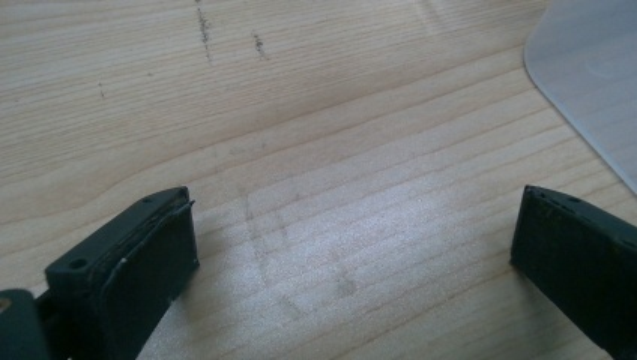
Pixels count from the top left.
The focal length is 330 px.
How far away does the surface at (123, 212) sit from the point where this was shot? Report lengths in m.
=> 0.069m
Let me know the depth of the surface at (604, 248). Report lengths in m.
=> 0.063m
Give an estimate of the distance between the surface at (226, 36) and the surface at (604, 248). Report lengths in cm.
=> 14.2cm
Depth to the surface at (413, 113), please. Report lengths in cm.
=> 12.1cm
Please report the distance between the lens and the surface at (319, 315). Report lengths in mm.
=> 91mm
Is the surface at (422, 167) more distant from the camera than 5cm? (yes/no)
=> yes
